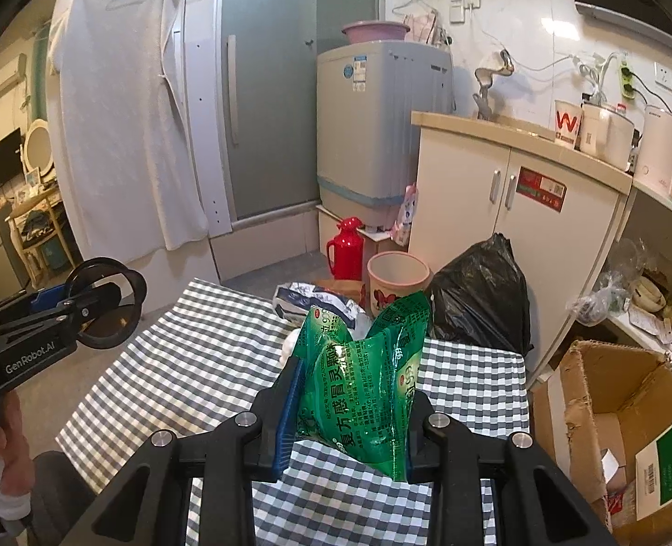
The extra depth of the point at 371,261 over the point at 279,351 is 72cm.
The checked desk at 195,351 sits 37cm from the camera.
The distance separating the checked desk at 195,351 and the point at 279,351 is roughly 13cm.
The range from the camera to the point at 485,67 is 77cm.
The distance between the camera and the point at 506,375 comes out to 31cm.
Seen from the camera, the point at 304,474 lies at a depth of 23cm.
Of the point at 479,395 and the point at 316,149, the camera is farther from the point at 316,149.
